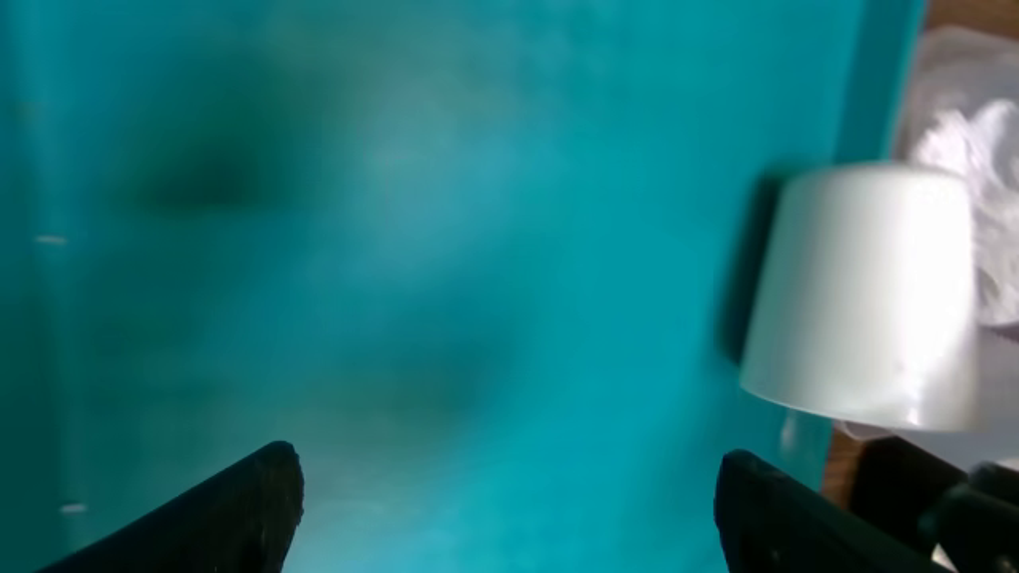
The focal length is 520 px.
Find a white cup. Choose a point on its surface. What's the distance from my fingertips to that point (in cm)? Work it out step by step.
Where the fingertips would meet: pixel (506, 470), depth ≈ 9.5 cm
White cup: pixel (862, 339), depth ≈ 17.4 cm
Ahead = object depth − fingertip depth = 17.4 − 9.5 = 7.9 cm
Right of the fingertips ≈ 12.0 cm
Down from the fingertips ≈ -1.6 cm
Distance = √(ahead² + right² + down²) = √(7.9² + 12.0² + (-1.6)²) = 14.5 cm
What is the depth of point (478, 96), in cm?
16.3
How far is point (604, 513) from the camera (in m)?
0.216
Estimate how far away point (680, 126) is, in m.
0.191
